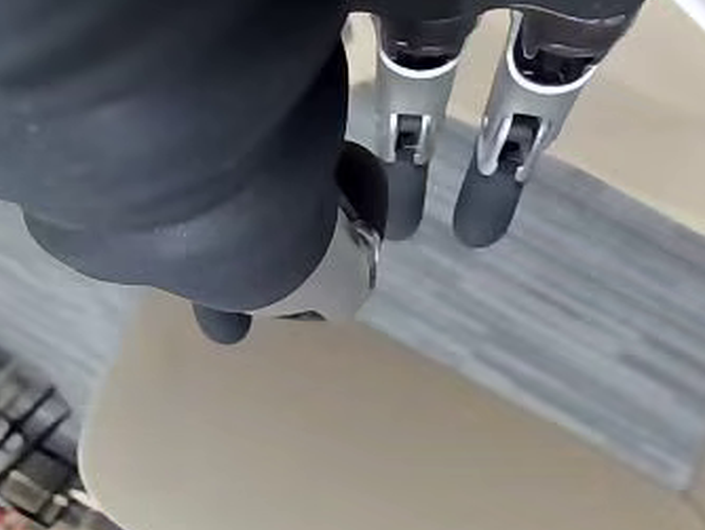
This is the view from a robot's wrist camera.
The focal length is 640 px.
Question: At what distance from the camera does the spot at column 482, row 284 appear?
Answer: That's 1280 mm.

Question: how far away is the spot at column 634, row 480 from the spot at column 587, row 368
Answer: Roughly 986 mm in a straight line.

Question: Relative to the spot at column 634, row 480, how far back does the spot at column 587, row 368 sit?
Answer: The spot at column 587, row 368 is 933 mm farther back.

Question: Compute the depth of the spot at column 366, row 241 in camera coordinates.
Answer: 116 mm.

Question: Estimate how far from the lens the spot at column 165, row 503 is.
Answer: I'd estimate 399 mm.

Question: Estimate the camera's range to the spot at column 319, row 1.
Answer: 69 mm.

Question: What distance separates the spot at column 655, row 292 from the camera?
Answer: Depth: 1120 mm.

